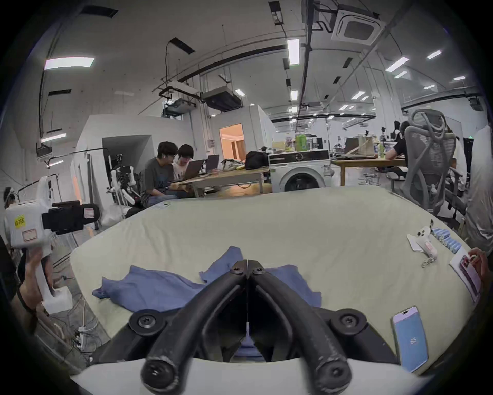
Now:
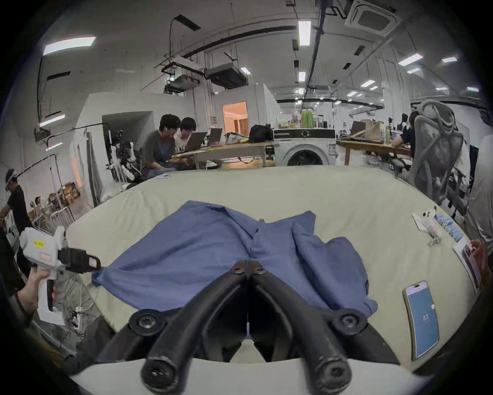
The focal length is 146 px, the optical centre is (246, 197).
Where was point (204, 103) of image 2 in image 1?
[201, 127]
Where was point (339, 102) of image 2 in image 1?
[332, 117]
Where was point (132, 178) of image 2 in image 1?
[132, 202]
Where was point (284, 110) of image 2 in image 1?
[279, 129]
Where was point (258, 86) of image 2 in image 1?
[253, 107]
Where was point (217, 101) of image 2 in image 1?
[214, 124]
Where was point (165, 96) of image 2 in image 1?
[163, 120]
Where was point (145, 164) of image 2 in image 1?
[145, 190]
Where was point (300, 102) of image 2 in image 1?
[295, 121]
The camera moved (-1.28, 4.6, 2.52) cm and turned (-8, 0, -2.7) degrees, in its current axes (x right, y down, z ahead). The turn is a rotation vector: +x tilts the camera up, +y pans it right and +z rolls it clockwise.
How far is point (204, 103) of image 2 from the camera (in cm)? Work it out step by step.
In image 1: (201, 127)
Lens distortion: too large to triangulate
Estimated depth: about 517.9 cm
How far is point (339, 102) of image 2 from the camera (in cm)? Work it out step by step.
In image 1: (332, 117)
Lens distortion: too large to triangulate
Estimated depth: about 586.4 cm
